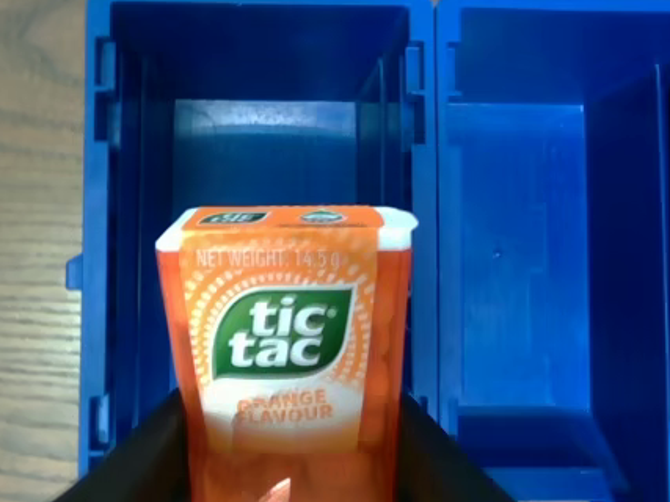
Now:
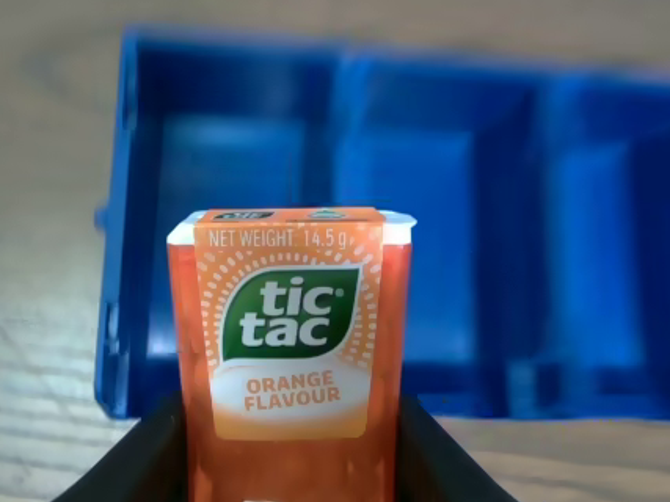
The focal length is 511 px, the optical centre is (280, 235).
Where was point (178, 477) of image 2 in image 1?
on the gripper
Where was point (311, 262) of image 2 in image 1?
moved
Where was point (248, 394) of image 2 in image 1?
moved
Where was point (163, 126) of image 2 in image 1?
[173, 112]
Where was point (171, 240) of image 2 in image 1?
moved
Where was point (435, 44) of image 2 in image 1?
out of view
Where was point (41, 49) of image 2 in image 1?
[17, 17]
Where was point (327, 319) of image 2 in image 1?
moved
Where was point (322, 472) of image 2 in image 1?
moved
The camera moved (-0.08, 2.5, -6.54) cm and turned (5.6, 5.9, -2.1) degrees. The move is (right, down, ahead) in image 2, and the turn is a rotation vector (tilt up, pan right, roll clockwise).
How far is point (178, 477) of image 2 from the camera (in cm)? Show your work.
Match in image 1: it moves with the camera, so can't triangulate
Depth by eye: about 8.4 cm
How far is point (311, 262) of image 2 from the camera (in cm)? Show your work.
Match in image 1: it moved, so can't triangulate
Depth by eye: about 8.0 cm
